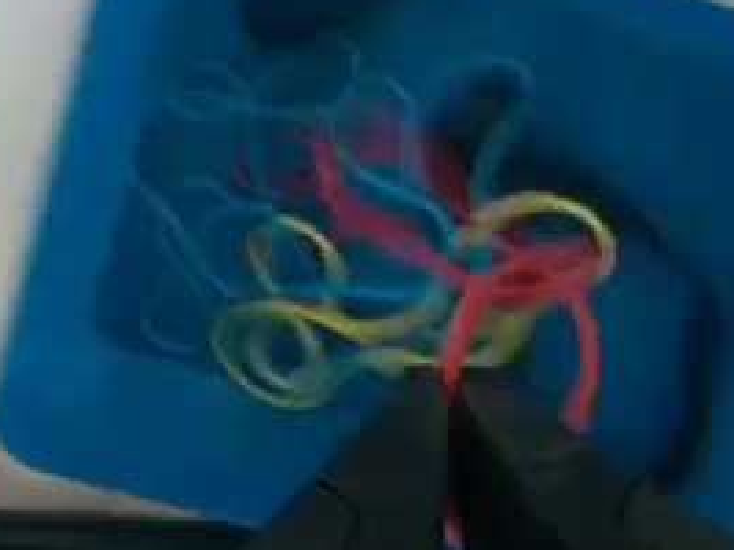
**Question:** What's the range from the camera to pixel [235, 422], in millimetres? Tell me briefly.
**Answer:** Pixel [235, 422] appears at a camera distance of 312 mm.

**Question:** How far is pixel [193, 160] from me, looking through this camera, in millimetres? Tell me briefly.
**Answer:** The distance from the camera to pixel [193, 160] is 293 mm.

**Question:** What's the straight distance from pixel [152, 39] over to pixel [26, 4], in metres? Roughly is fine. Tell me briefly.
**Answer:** The Euclidean distance from pixel [152, 39] to pixel [26, 4] measures 0.04 m.

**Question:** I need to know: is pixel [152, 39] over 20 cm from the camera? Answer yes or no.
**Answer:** yes

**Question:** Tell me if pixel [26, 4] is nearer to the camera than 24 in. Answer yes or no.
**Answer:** yes

